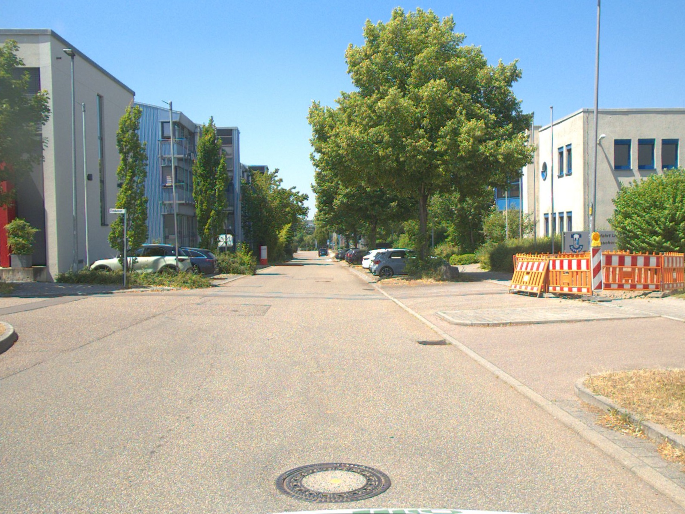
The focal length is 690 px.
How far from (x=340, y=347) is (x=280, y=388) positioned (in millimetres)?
3492

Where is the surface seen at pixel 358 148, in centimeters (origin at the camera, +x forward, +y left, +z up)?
(2878, -66, 430)

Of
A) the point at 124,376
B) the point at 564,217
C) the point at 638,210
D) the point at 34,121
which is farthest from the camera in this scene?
the point at 564,217

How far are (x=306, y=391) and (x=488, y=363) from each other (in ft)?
9.78

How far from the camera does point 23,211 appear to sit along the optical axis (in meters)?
28.7

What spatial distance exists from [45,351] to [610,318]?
1018 centimetres

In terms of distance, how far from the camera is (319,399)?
7384mm

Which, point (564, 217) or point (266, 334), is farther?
point (564, 217)

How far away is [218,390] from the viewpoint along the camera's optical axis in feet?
25.6

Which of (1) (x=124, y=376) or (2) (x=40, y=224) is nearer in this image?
(1) (x=124, y=376)

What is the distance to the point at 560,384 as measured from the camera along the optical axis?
304 inches

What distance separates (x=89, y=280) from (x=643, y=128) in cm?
2712

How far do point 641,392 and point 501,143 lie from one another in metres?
22.8

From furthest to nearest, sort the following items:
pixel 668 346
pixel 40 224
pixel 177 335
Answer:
1. pixel 40 224
2. pixel 177 335
3. pixel 668 346

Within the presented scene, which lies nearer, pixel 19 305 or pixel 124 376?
pixel 124 376

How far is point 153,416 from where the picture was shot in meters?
6.57

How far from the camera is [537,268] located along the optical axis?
66.1ft

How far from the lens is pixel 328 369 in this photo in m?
9.23

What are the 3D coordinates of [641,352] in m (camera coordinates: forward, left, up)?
(9.69, -4.25, -1.30)

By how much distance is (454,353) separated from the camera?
10.6 metres

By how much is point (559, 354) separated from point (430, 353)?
1923 mm

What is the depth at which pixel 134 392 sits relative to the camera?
7651 millimetres

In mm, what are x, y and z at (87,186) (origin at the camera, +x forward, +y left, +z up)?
(27992, 10163, 2692)
